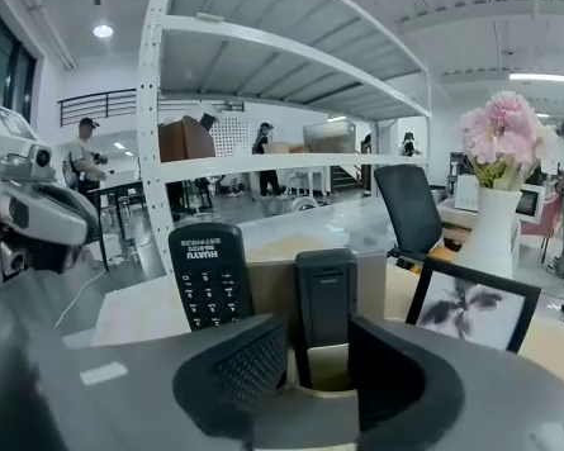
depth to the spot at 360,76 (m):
0.74
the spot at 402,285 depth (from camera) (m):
0.31
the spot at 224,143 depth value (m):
0.80
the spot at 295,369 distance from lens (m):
0.12
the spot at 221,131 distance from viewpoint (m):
0.78
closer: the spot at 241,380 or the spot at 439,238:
spot at 241,380
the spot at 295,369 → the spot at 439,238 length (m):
1.11
